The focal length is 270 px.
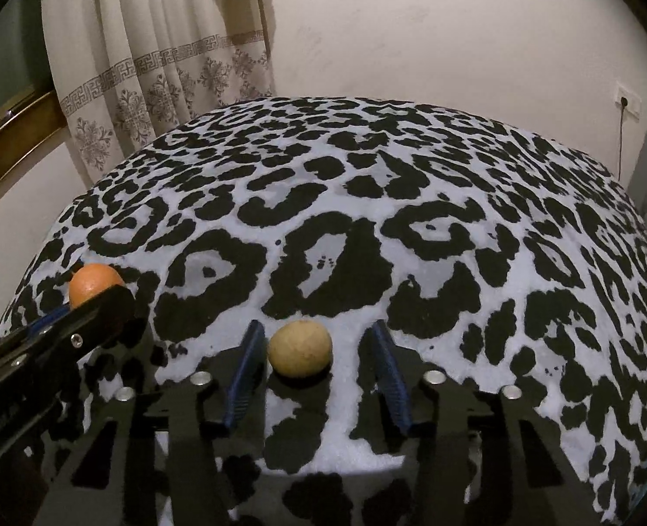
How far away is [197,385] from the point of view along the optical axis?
70mm

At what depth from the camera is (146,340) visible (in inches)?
5.07

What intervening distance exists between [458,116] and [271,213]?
0.928 ft

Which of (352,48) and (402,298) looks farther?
(352,48)

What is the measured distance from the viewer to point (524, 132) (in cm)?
26.0

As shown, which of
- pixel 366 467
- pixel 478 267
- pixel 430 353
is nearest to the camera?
pixel 366 467

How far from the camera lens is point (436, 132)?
0.256 metres

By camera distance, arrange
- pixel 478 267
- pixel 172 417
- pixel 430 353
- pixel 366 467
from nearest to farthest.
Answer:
1. pixel 172 417
2. pixel 366 467
3. pixel 430 353
4. pixel 478 267

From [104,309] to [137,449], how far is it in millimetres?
63

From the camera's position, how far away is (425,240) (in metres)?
0.155

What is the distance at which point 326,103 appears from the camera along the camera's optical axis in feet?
1.061

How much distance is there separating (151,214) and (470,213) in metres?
0.256

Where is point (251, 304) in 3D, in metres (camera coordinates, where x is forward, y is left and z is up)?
(0.142, 0.039, -0.023)

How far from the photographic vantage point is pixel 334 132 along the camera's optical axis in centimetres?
25.9

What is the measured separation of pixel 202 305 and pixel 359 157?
0.173 m

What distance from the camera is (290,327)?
0.111 meters

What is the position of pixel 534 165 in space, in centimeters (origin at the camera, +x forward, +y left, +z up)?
(21.6, -23.8, 10.7)

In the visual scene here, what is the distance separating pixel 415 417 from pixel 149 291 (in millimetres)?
168

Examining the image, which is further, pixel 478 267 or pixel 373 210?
pixel 373 210

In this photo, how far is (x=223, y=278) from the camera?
0.154m

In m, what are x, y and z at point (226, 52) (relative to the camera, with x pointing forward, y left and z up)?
(0.656, 0.322, 0.716)

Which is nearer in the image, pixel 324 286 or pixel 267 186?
pixel 324 286

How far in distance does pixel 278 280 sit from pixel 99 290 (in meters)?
0.097
